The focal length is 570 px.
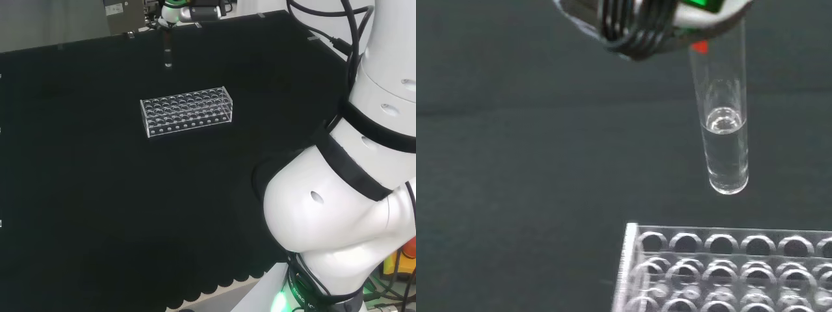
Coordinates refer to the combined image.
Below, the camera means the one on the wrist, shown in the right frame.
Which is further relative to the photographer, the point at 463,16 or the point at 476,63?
the point at 463,16

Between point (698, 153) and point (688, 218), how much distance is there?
0.243ft

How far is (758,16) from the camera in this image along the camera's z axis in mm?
653

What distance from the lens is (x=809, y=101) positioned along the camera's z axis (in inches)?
21.73

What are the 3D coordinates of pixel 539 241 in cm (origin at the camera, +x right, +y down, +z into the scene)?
(-7.3, 7.3, 49.2)

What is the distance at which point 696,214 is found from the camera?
48.6 centimetres

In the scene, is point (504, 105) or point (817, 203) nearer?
point (817, 203)

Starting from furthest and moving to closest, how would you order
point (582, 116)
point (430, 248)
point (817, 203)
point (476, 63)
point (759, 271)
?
point (476, 63) → point (582, 116) → point (430, 248) → point (817, 203) → point (759, 271)

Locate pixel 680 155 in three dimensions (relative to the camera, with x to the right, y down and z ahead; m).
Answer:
(0.052, 0.000, 0.532)

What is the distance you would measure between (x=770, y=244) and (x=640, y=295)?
4.28 inches

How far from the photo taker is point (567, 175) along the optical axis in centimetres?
53.8

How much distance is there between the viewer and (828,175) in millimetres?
491

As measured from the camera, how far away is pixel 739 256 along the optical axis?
44.3cm

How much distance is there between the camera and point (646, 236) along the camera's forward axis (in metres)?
0.427

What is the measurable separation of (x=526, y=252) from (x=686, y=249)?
137 millimetres

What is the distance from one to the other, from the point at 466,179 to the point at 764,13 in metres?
0.380

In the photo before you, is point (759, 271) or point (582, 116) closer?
point (759, 271)

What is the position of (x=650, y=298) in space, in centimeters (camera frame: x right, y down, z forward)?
(2.0, 10.8, 43.3)

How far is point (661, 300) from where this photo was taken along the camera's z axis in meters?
0.434

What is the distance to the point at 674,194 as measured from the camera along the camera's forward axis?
502 mm

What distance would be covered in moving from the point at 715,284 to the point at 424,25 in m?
0.528

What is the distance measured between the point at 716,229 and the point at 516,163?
217 millimetres

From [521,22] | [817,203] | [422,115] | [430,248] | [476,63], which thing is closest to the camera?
[817,203]
